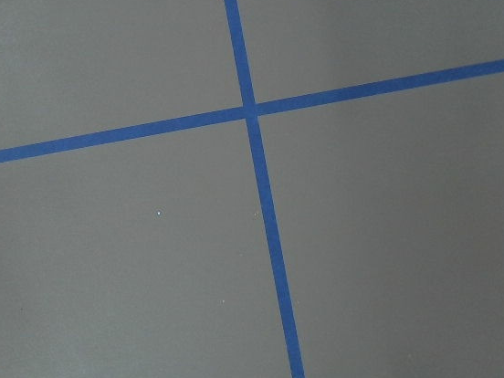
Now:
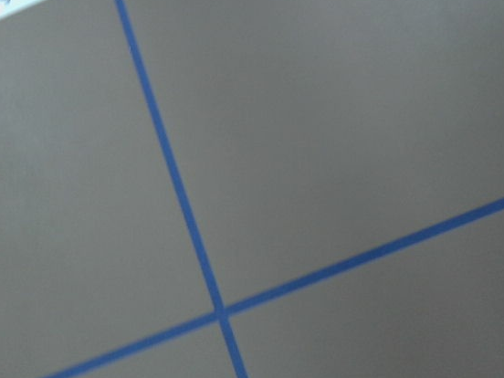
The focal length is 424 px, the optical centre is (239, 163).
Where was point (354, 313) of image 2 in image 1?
[423, 101]
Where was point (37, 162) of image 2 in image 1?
out of view
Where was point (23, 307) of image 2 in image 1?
[2, 2]
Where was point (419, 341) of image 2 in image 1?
[487, 147]
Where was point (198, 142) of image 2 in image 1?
out of view
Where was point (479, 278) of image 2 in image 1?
out of view
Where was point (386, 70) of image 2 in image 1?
out of view
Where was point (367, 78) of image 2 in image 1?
out of view
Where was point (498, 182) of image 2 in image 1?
out of view
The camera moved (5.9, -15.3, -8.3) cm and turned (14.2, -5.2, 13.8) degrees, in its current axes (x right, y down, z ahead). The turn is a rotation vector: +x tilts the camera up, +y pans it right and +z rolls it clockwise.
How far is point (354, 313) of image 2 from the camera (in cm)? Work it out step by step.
Same point in image 1: (423, 101)
Lens distortion: small
Without the rotation = (423, 101) rotated by (-14.2, 5.2, -13.8) degrees = (458, 157)
Parallax in y = 157 - 313 = -156 px
Pixels from centre = 157 - 163 = -6 px
Depth = (focal length * move down - pixels from centre * move ahead) / parallax = (424 * (-15.3) - (-6) * (-8.3)) / (-156) = (-6487.2 - 49.8) / (-156) = -6537 / (-156) = 41.9 cm
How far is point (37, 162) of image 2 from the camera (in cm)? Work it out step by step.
Same point in image 1: out of view, so can't triangulate
Depth by eye: about 49.7 cm
